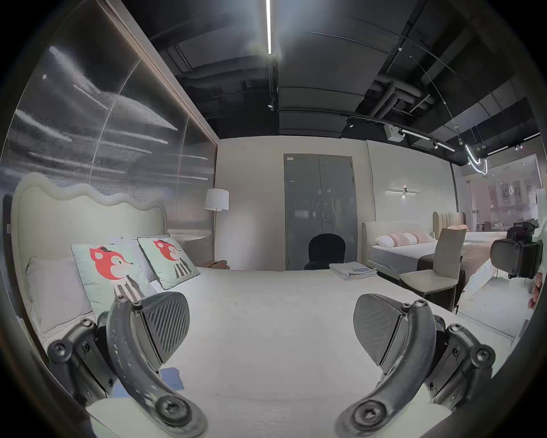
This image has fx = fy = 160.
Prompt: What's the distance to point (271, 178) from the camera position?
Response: 306.4 cm

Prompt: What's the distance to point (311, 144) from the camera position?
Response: 308.4 cm

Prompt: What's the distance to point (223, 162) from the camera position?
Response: 312.3 cm

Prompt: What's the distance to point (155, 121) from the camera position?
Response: 124.1 cm

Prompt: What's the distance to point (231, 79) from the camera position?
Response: 216.1 cm

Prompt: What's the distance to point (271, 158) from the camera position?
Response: 308.9 cm

